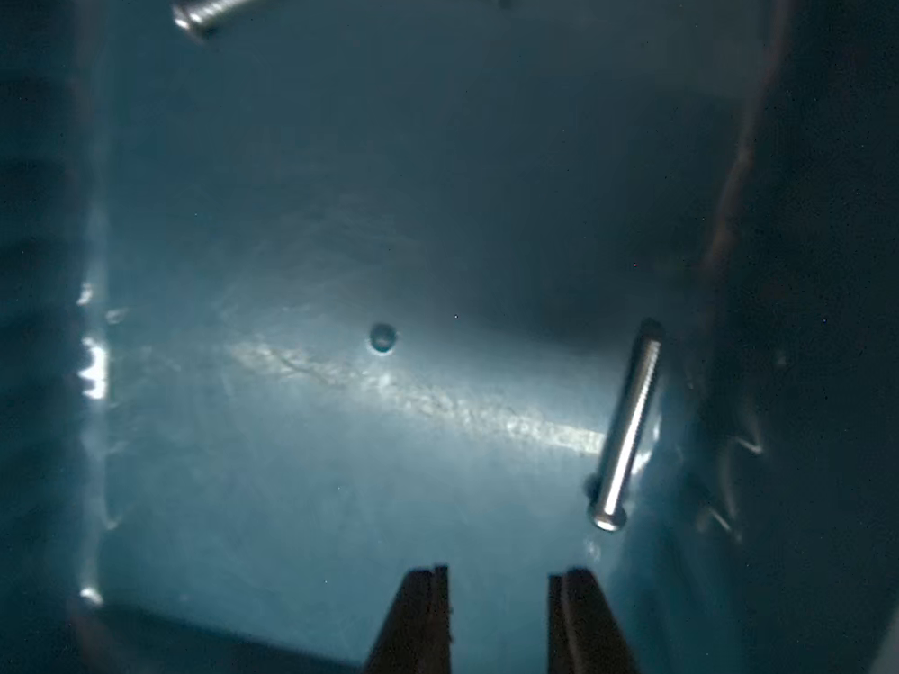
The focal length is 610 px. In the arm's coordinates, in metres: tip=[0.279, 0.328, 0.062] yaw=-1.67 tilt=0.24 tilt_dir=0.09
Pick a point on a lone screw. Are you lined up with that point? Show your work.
Lone screw: pixel (627, 435)
Spot straight below the gripper: (531, 441)
Error right in the image ~ 0.022 m
Error up in the image ~ 0.002 m
Image right, in the arm's axes = (cos(yaw), sin(yaw)) = (cos(-1.67), sin(-1.67)) = (-0.099, -0.995)
Image up, in the arm's axes = (-sin(yaw), cos(yaw)) = (0.995, -0.099)
Move = error right * image right + error up * image up = 0.022 * (-0.099, -0.995) + 0.002 * (0.995, -0.099) = (0.000, -0.022) m
Goal = tip + move = (0.279, 0.328) + (0.000, -0.022) = (0.279, 0.306) m
Length of the move = sqrt(0.000**2 + (-0.022)**2) = 0.022 m
Lined up (within 0.02 m)? 0.022 >= 0.02, so no
